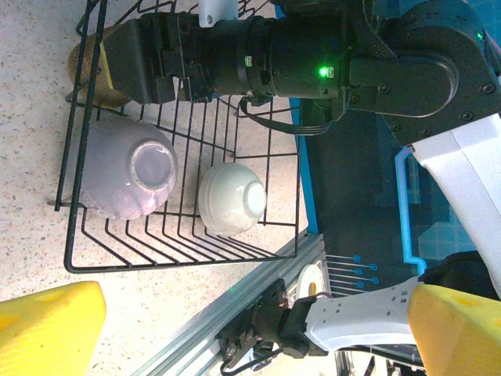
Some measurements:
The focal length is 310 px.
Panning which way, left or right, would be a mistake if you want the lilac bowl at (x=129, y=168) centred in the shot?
right

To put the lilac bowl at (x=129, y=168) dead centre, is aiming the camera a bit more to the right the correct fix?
no

